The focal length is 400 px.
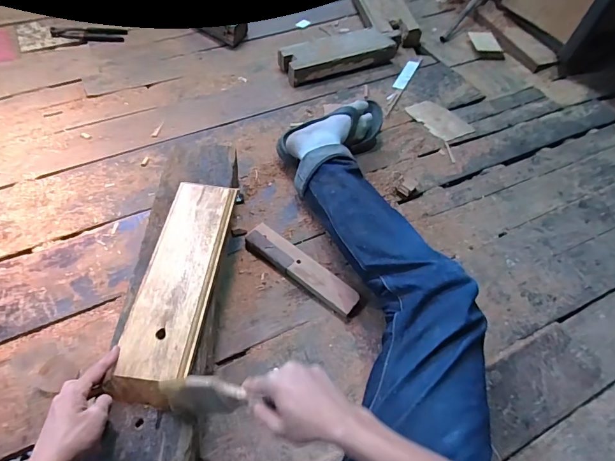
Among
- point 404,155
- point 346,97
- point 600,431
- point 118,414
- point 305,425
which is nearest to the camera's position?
point 305,425

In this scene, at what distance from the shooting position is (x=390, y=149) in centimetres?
98.1

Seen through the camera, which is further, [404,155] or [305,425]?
[404,155]

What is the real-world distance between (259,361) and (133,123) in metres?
0.666

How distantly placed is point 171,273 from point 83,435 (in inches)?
9.60

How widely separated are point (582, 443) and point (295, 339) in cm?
47.2

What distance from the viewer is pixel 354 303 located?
709mm

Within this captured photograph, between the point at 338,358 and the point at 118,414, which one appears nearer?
the point at 118,414

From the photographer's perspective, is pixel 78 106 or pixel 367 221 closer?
pixel 367 221

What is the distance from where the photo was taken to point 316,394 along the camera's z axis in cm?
42.1

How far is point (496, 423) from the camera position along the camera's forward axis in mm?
628

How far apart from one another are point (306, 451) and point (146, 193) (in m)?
0.586

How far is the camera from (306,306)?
0.720 metres

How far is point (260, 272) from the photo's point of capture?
75.9 cm

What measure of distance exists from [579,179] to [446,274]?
2.131 feet

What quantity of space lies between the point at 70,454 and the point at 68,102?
0.881 meters

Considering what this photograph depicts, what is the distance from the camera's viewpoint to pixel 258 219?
2.699 ft

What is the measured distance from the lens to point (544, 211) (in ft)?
3.013

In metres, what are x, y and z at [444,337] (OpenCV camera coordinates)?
(0.173, 0.136, 0.511)

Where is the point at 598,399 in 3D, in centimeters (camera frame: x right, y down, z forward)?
(48.2, 28.1, 67.6)

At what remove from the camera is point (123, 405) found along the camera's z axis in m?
0.517

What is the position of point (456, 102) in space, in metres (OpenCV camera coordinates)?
(0.415, -0.359, 1.124)

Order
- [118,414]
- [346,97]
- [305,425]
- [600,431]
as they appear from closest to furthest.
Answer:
[305,425], [118,414], [600,431], [346,97]
